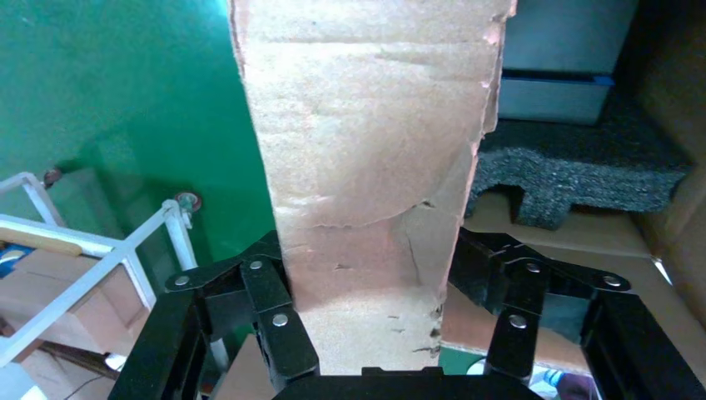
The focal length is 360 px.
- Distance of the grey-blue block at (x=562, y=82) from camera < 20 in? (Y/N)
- Y
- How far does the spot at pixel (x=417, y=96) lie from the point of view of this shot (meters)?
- Looks like 0.091 m.
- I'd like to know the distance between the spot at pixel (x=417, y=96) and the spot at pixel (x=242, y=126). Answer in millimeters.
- My estimate is 1002 mm.
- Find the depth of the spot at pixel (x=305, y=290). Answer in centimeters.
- 12.5 cm, roughly.
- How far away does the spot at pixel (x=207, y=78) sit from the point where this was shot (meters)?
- About 0.965 m.
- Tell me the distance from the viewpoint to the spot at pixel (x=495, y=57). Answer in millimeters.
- It's roughly 87 mm from the lens.
